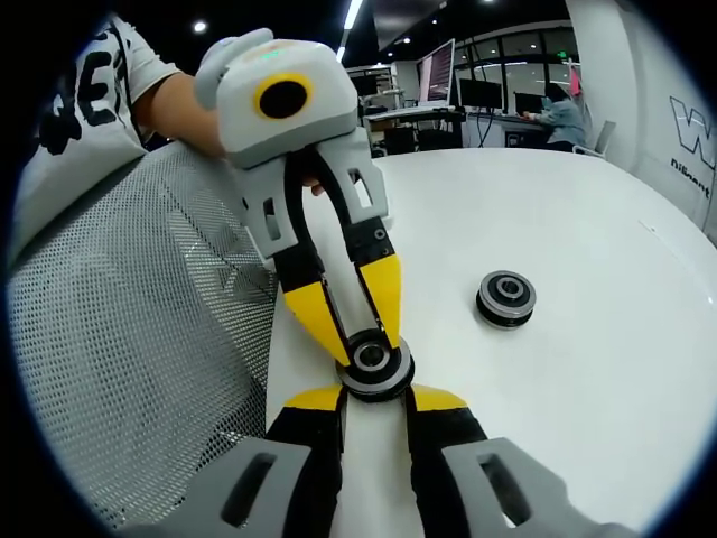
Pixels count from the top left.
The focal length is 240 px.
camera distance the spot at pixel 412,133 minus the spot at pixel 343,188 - 258.9 cm
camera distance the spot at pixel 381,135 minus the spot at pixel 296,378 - 292.3 cm
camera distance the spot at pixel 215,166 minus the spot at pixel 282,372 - 7.1 cm
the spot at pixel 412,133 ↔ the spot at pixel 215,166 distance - 313.8 cm
